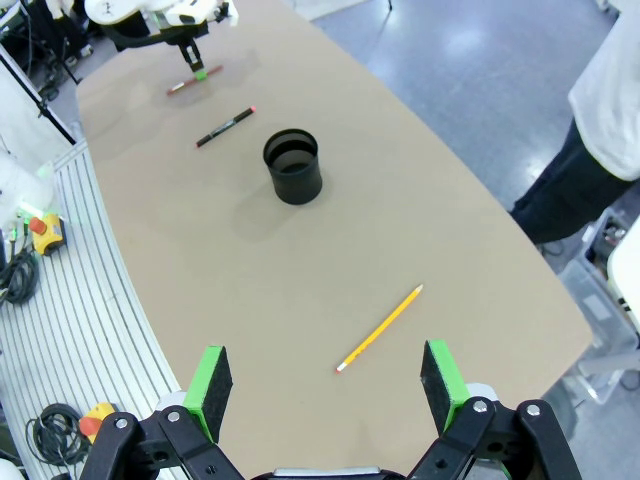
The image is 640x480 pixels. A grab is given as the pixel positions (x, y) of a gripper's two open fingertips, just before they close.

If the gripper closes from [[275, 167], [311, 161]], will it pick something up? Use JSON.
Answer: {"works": false, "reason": "too_narrow"}

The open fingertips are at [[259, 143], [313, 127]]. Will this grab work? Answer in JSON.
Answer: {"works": false, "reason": "slips"}

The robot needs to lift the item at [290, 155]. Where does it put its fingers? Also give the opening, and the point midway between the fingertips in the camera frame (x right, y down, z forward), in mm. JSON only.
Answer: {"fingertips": [[264, 169], [321, 155]], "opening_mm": 90, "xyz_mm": [-42, -134, 547]}

